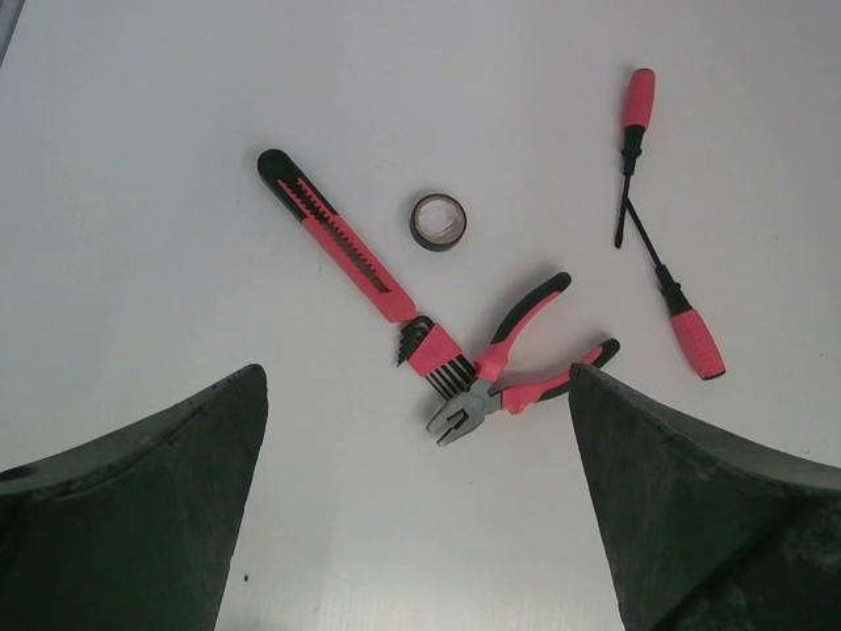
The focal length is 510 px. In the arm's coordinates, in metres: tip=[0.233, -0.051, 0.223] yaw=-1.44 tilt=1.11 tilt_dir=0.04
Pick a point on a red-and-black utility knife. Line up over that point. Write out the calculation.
Red-and-black utility knife: pixel (335, 237)
Where the gripper would land: (369, 411)
Gap right in the picture ≈ -0.026 m
Gap up in the picture ≈ 0.121 m
Picture right, in the arm's axes = (cos(yaw), sin(yaw)) = (cos(-1.44), sin(-1.44)) = (0.130, -0.991)
Picture up, in the arm's axes = (-sin(yaw), cos(yaw)) = (0.991, 0.130)
Move = gap right * picture right + gap up * picture up = -0.026 * (0.130, -0.991) + 0.121 * (0.991, 0.130) = (0.117, 0.041) m
Target = tip + move = (0.233, -0.051) + (0.117, 0.041) = (0.350, -0.010) m
Length of the move = sqrt(0.117^2 + 0.041^2) = 0.124 m
Lined up to begin with (within 0.02 m)? 0.124 >= 0.02, so no
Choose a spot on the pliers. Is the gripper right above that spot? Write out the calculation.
Pliers: pixel (492, 366)
Where the gripper would land: (369, 411)
Gap right in the picture ≈ 0.083 m
Gap up in the picture ≈ 0.030 m
Picture right, in the arm's axes = (cos(yaw), sin(yaw)) = (cos(-1.44), sin(-1.44)) = (0.130, -0.991)
Picture up, in the arm's axes = (-sin(yaw), cos(yaw)) = (0.991, 0.130)
Move = gap right * picture right + gap up * picture up = 0.083 * (0.130, -0.991) + 0.030 * (0.991, 0.130) = (0.041, -0.078) m
Target = tip + move = (0.233, -0.051) + (0.041, -0.078) = (0.274, -0.129) m
Length of the move = sqrt(0.041^2 + (-0.078)^2) = 0.088 m
Lined up (within 0.02 m)? 0.088 >= 0.02, so no
